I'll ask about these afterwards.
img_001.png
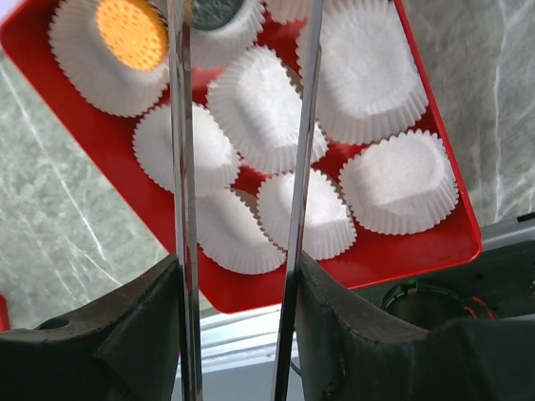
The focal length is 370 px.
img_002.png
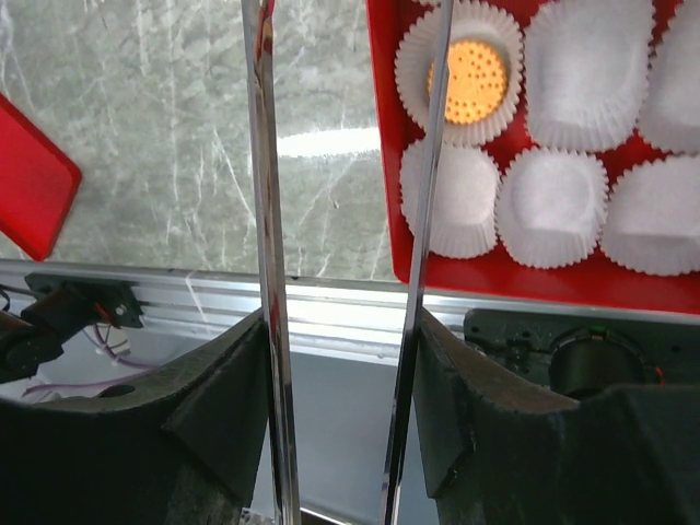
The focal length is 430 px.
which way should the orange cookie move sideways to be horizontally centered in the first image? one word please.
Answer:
right
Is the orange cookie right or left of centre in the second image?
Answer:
right
